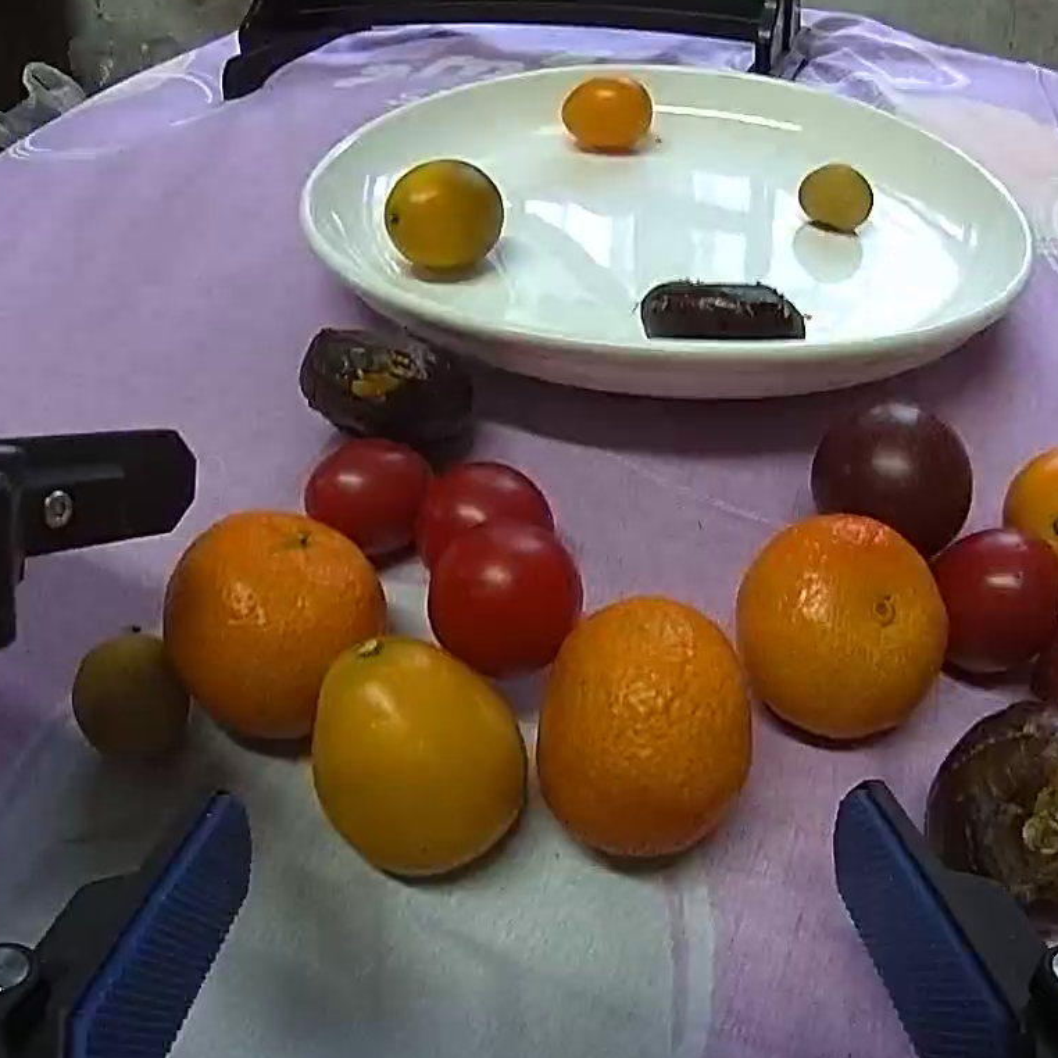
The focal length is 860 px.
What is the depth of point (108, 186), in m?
0.38
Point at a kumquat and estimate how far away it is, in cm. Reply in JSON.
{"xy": [642, 726], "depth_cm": 13.0}
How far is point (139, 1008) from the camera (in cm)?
7.4
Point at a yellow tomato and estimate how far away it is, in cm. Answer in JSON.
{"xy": [415, 757], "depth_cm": 13.3}
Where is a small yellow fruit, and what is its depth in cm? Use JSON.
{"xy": [833, 196], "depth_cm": 28.2}
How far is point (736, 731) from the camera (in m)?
0.13
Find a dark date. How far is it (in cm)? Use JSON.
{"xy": [719, 308], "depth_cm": 20.4}
